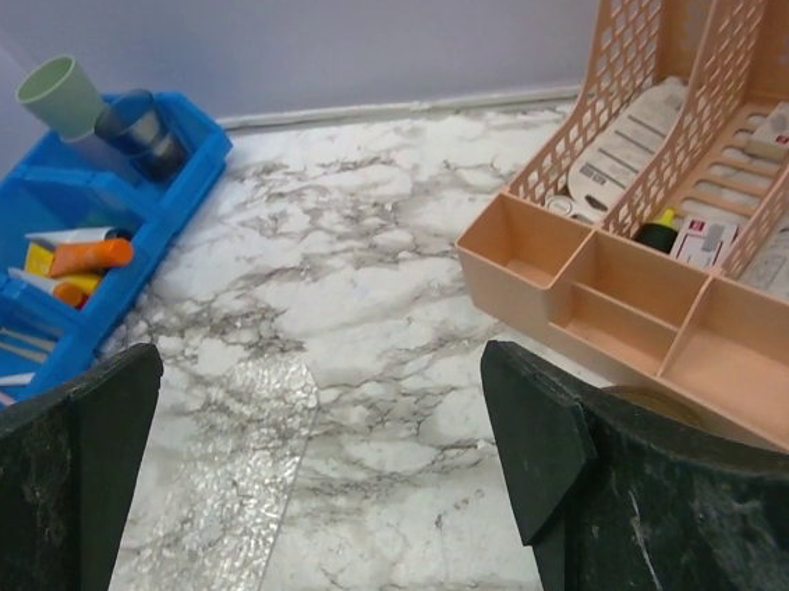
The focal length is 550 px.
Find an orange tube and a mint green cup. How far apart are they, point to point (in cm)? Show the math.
Orange tube: at (87, 257), depth ≈ 60.6 cm
Mint green cup: at (59, 94), depth ≈ 65.8 cm
Offset across the image ≈ 20.9 cm
Depth offset = 65.8 - 60.6 = 5.2 cm
Distance = sqrt(offset across the image^2 + depth offset^2) = sqrt(20.9^2 + 5.2^2) = 21.5 cm
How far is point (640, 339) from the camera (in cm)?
39.7
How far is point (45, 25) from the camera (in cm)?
76.6
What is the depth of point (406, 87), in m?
0.691
